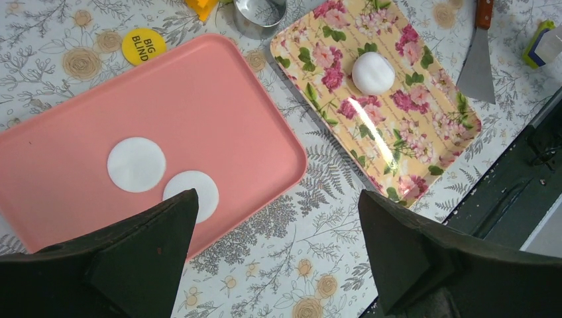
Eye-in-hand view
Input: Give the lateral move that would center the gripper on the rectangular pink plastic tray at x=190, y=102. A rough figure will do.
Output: Best guess: 4 in left.
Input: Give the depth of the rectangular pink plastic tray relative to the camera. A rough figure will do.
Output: 14 in or so.
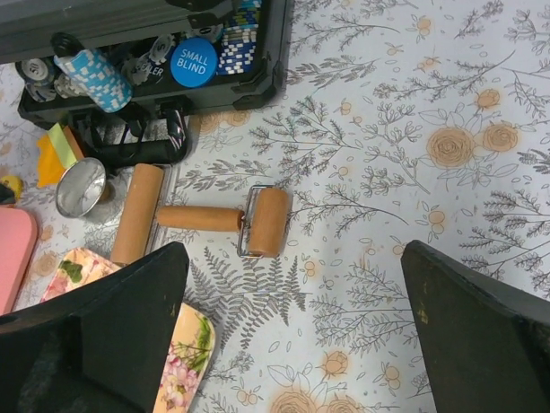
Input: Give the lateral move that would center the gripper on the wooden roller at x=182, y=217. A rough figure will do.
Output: Best guess: 4 in left.
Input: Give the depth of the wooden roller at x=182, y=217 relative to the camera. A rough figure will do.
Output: 15 in or so.
